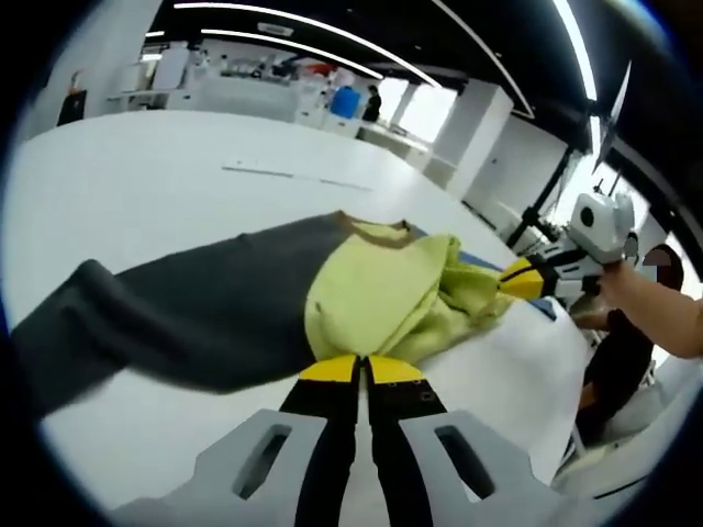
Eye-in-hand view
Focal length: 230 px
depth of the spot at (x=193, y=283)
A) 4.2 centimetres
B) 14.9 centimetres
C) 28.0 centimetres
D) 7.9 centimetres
B)

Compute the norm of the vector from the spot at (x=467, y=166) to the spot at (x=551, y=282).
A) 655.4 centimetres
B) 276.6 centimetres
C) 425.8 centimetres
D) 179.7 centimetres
C)

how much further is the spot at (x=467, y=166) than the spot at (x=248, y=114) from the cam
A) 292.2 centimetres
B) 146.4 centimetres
A)

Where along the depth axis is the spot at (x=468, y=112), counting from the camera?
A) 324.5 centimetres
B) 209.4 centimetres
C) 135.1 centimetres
A)

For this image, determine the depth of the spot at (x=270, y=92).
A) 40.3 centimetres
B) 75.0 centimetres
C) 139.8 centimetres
B)

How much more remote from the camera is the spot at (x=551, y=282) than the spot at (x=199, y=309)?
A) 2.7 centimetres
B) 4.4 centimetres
B)

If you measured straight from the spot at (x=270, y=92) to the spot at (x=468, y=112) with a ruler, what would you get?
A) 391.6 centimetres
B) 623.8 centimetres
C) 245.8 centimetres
A)

